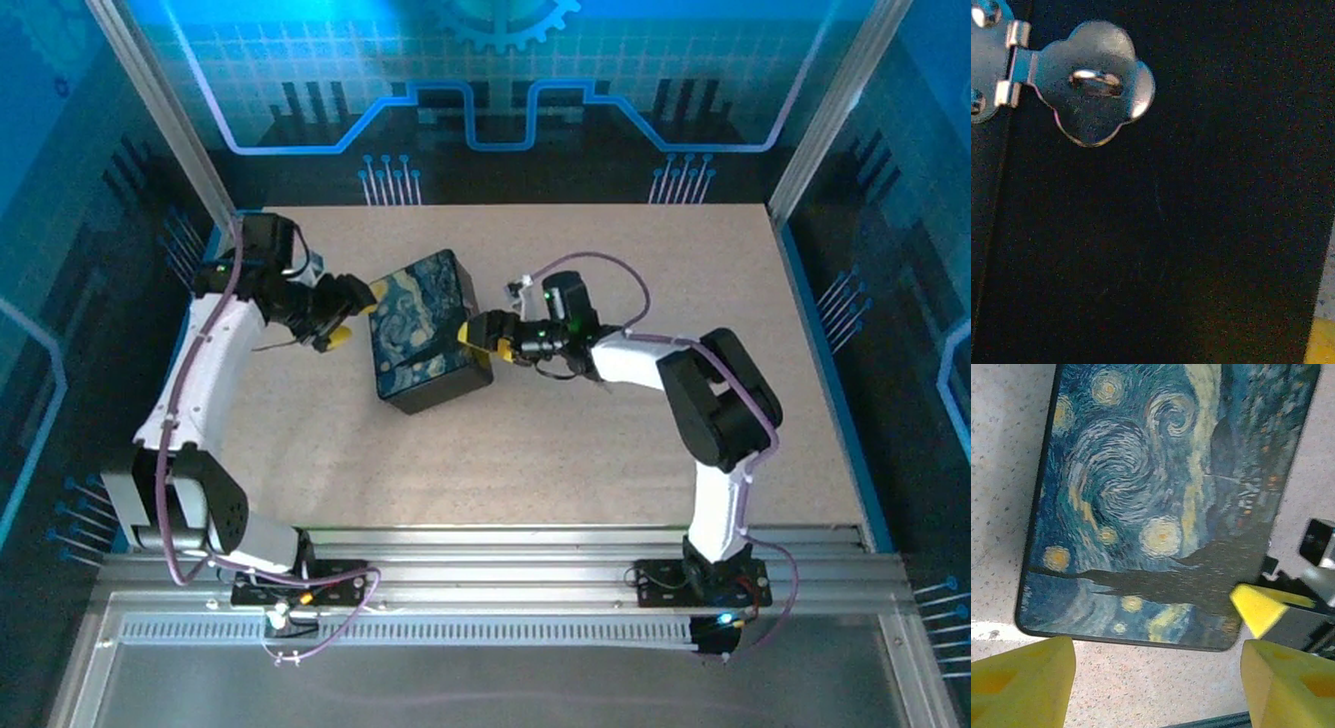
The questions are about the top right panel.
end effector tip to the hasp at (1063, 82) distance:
0.06m
